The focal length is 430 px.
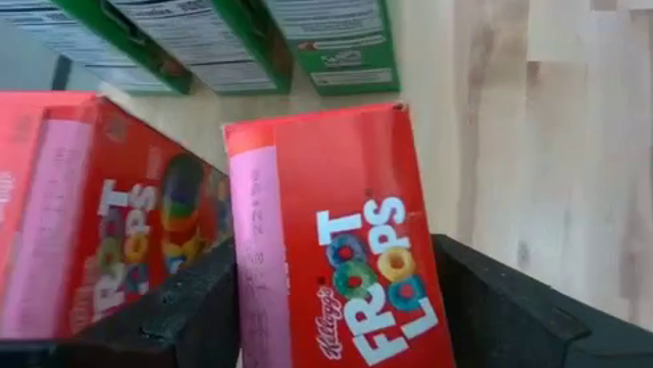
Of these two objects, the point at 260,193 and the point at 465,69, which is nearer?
the point at 260,193

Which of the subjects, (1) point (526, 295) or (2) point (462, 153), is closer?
(1) point (526, 295)

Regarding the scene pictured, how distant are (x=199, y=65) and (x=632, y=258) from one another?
0.312 metres

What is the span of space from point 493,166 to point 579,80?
0.307ft

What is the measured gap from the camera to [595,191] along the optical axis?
323 mm

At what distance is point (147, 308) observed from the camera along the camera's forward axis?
0.066 meters

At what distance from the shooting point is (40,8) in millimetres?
154

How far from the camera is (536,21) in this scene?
1.167 feet

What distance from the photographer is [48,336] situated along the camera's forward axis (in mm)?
97

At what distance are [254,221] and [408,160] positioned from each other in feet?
0.111

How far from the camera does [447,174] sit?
13.66 inches

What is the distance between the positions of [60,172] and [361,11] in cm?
10.4

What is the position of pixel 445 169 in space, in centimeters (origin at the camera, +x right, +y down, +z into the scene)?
(9.4, -1.2, 34.8)

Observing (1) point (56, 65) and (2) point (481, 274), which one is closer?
(2) point (481, 274)

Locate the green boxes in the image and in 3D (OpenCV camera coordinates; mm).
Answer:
(206,0), at (-42, -64, 147)

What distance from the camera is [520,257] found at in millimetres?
324

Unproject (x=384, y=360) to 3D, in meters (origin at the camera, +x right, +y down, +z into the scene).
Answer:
(0.011, 0.033, 0.083)

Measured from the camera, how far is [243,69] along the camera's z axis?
0.200 metres
